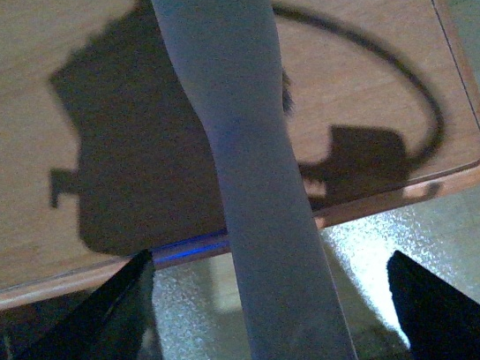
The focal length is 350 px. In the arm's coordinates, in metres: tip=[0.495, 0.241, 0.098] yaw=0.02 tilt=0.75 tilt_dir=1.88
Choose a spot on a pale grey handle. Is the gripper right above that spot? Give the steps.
Pale grey handle: at (240, 129)
Where the gripper would land: (267, 263)
Offset right in the image ≈ -0.006 m
Offset up in the image ≈ 0.036 m
Image right, in the arm's axes = (cos(yaw), sin(yaw)) = (cos(0.02), sin(0.02)) = (1.000, 0.020)
Image up, in the arm's axes = (-sin(yaw), cos(yaw)) = (-0.020, 1.000)
Move = offset right × image right + offset up × image up = -0.006 × (1.000, 0.020) + 0.036 × (-0.020, 1.000) = (-0.007, 0.036) m
New position = tip + move = (0.495, 0.241) + (-0.007, 0.036) = (0.488, 0.277) m
Distance to move = √((-0.007)² + 0.036²) = 0.037 m
Lined up (within 0.02 m)? 0.037 ≥ 0.02, so no
